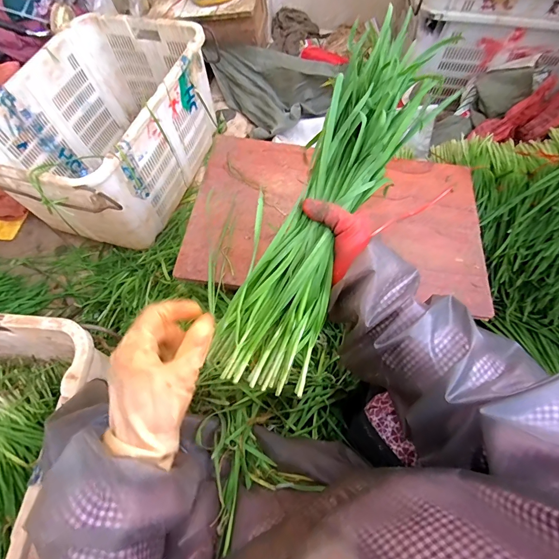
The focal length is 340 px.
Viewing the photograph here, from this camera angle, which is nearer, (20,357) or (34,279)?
(20,357)

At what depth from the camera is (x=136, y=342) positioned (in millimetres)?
293

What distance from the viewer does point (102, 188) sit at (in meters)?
0.81

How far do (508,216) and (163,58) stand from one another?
1218 mm

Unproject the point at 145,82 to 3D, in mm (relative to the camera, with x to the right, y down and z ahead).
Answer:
(-520, -768, 1362)

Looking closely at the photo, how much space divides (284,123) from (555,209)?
865 mm

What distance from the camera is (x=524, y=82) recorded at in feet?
3.82

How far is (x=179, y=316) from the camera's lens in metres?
0.33

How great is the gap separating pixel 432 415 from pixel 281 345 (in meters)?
0.17

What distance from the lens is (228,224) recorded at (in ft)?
2.29

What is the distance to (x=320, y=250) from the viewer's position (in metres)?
0.38

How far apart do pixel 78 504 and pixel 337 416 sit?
49.7 centimetres

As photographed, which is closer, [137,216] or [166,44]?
[137,216]

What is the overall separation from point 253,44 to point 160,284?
1.05 meters

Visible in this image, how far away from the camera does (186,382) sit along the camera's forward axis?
0.29m

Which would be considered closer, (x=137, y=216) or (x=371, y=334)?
(x=371, y=334)

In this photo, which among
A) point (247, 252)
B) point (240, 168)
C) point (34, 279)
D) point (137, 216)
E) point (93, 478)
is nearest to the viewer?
point (93, 478)

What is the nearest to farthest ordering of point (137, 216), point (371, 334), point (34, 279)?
point (371, 334), point (137, 216), point (34, 279)

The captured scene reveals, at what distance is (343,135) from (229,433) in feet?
1.35

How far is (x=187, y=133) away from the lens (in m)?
1.13

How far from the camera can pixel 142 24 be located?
1.15 metres

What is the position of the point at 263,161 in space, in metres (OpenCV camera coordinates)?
(-0.036, -0.270, 0.789)

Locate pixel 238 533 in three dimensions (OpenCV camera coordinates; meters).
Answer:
(-0.048, 0.294, 0.394)
